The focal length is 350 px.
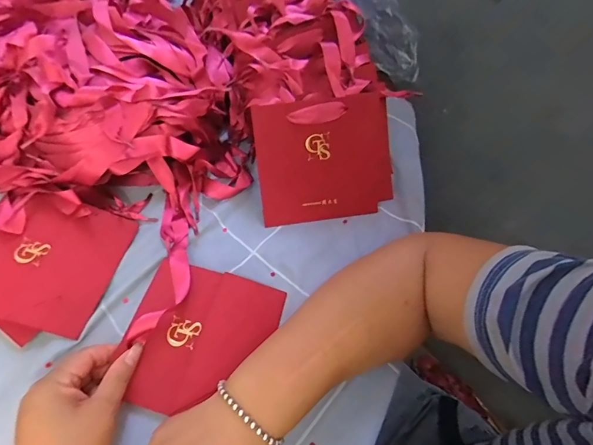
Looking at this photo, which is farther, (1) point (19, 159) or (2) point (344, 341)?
(1) point (19, 159)

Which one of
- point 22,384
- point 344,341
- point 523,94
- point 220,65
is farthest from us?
point 523,94

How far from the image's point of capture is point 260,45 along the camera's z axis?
41.3 cm

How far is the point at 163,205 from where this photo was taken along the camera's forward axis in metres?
0.429

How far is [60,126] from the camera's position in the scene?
0.372 meters

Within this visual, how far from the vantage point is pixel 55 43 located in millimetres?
406

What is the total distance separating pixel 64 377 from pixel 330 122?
1.125ft

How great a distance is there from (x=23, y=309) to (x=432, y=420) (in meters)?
0.496

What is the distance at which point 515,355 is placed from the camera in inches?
9.26

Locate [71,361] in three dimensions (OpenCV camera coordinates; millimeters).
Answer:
(-190, 117, 282)

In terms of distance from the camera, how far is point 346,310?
29.0 centimetres

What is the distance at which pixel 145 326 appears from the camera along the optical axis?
312 mm

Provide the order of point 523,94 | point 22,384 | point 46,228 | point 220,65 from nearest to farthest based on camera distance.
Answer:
1. point 22,384
2. point 46,228
3. point 220,65
4. point 523,94

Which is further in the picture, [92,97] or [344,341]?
[92,97]

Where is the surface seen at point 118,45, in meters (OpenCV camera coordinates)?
(-0.215, -0.214, 0.408)

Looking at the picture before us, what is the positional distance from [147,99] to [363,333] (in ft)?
1.117

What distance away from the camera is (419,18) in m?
0.627

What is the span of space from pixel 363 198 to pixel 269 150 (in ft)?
0.424

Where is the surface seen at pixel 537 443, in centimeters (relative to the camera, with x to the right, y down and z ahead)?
(16.2, 14.9, 24.5)

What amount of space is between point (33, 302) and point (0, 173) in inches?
7.15

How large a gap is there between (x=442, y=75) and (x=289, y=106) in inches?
17.55

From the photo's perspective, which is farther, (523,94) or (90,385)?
(523,94)

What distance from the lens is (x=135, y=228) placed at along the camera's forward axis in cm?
40.7
